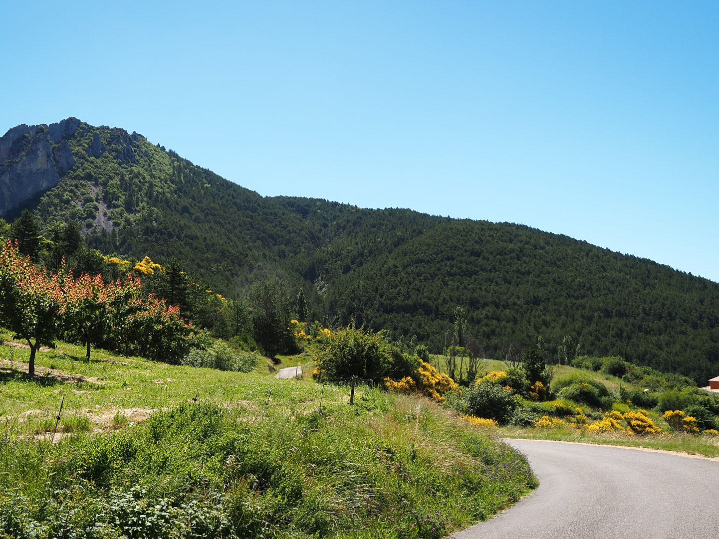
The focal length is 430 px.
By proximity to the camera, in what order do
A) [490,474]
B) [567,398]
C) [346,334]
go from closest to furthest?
1. [490,474]
2. [346,334]
3. [567,398]

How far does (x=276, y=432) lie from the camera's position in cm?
905

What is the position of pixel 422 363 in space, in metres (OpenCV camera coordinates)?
(5.94, 9.26, 43.40)

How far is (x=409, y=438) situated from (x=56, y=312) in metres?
14.0

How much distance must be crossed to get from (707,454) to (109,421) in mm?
19734

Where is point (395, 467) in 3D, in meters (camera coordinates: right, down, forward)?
(0.76, 4.38, 9.70)

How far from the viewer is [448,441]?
12.4 metres

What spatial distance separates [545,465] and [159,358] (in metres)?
28.7

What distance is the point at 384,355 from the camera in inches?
716

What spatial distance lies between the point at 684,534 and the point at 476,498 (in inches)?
137

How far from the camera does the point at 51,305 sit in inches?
616

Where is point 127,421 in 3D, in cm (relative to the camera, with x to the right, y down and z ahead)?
(-553, 363, 983)

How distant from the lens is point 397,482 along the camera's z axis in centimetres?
906

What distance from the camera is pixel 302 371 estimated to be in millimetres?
47109

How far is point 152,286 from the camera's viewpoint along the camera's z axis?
201 feet

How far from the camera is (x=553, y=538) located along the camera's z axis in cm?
712

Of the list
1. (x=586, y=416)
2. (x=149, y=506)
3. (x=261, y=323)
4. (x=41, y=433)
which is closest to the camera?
(x=149, y=506)

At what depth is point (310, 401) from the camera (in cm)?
1552

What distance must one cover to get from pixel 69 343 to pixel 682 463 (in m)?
35.0

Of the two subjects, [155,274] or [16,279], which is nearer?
[16,279]

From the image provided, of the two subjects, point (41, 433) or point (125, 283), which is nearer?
point (41, 433)

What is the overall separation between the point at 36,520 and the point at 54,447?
2.19 meters

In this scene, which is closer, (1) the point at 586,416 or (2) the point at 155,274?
(1) the point at 586,416
